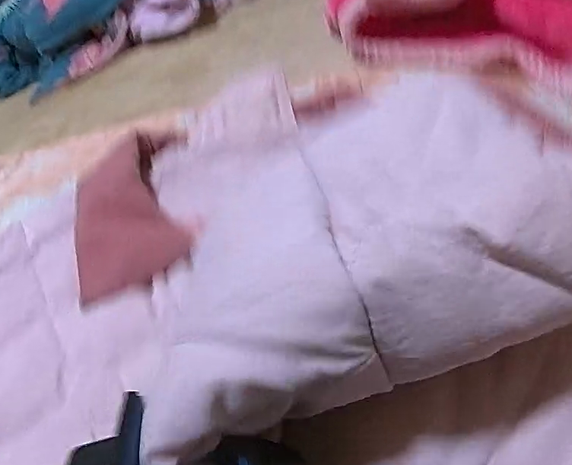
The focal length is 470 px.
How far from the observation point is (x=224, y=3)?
102.9 cm

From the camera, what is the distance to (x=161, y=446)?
8.4 cm

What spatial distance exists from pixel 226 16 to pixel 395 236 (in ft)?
3.21

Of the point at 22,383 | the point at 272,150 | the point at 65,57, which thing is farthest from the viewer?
the point at 65,57

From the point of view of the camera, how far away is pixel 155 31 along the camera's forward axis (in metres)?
0.88

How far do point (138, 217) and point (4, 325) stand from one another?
110 millimetres

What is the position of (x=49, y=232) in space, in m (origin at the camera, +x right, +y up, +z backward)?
(-0.173, 0.003, -0.312)

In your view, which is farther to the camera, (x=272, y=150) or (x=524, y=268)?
(x=272, y=150)

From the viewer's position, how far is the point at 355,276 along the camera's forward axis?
0.321 feet

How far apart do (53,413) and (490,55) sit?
0.49m

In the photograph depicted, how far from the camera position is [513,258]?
100 mm

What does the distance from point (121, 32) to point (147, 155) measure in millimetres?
704

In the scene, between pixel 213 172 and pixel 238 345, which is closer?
pixel 238 345

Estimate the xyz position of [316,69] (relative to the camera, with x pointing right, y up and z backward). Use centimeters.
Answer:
(4.3, 19.3, -53.5)

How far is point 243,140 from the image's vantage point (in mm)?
346

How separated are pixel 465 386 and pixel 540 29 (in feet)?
1.36

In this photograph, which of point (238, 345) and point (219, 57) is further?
point (219, 57)

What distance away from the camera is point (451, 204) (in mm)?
104

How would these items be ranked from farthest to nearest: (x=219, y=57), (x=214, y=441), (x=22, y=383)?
(x=219, y=57) > (x=22, y=383) > (x=214, y=441)

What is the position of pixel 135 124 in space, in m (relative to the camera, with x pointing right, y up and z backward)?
(-0.178, 0.136, -0.540)

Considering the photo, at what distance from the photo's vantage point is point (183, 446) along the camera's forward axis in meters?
0.08

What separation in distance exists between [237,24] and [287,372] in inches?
34.30

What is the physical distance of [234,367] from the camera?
9.2 cm
